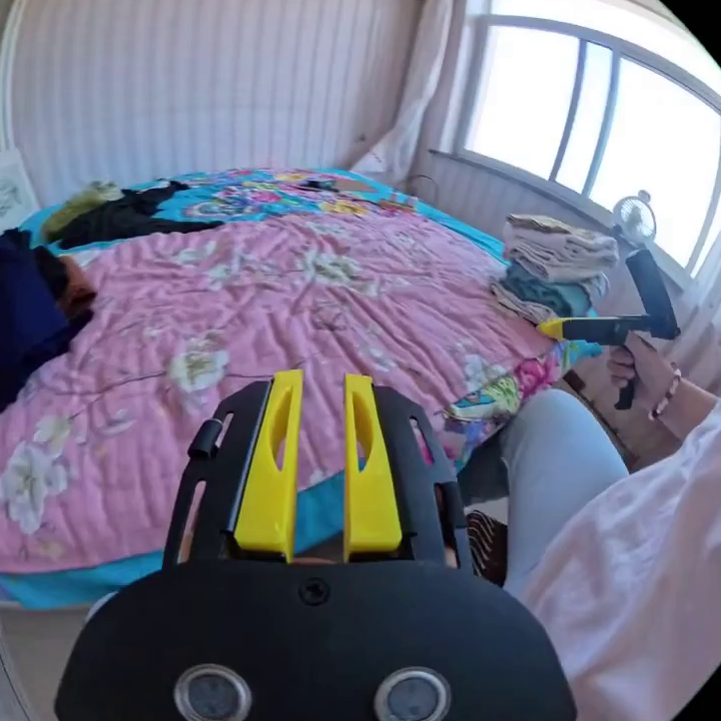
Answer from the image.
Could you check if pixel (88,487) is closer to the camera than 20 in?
Yes.
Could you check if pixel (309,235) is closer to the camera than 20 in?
No.
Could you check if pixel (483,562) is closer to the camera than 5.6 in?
No.
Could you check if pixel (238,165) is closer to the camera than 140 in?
Yes.
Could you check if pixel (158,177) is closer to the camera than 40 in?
No.
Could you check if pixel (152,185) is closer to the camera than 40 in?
No.
